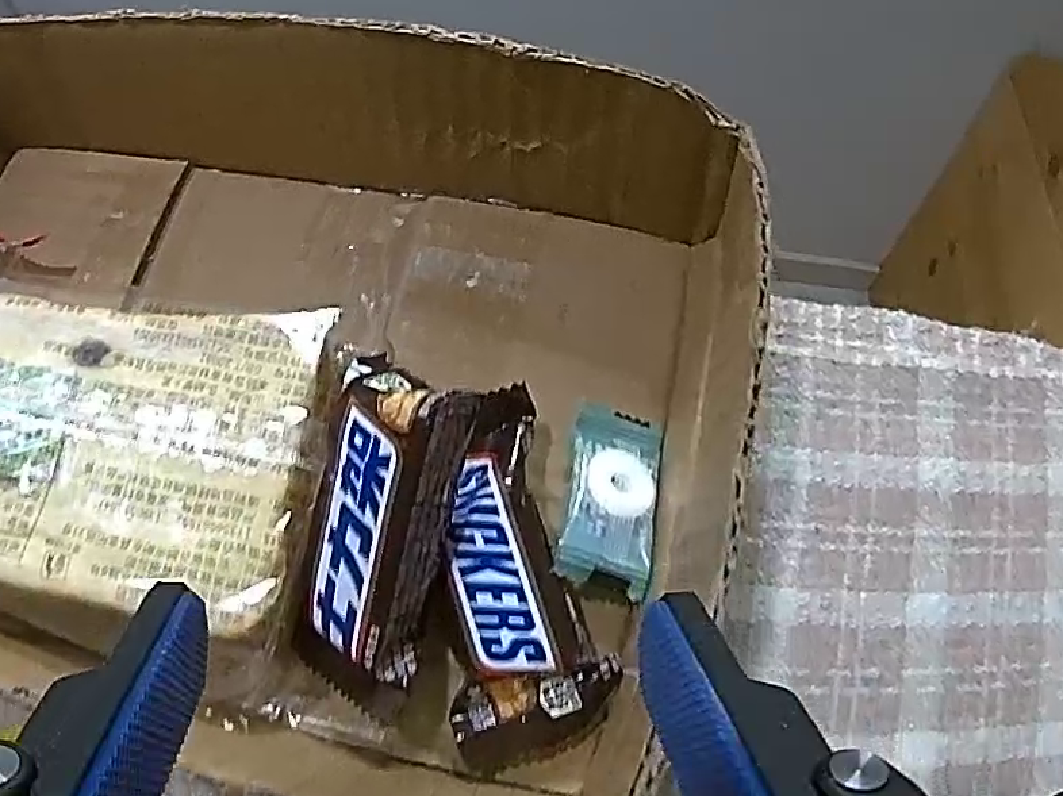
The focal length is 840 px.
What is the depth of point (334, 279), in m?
0.24
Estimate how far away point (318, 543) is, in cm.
18.4
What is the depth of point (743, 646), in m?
0.19
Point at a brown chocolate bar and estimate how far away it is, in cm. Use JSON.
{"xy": [399, 434], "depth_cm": 17.0}
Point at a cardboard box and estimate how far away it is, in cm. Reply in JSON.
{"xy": [549, 220], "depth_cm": 23.3}
